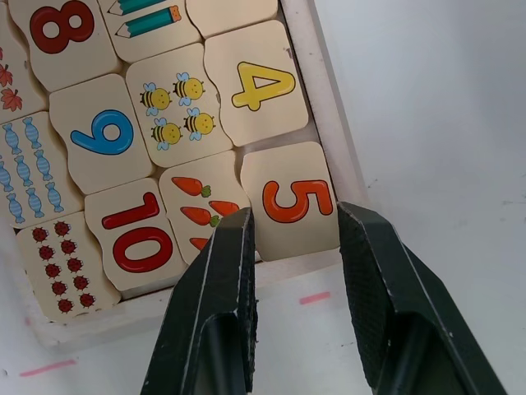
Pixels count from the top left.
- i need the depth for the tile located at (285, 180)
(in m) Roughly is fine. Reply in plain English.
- The z-distance from the camera to the tile located at (285, 180) is 0.10 m.
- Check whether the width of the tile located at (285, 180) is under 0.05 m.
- yes
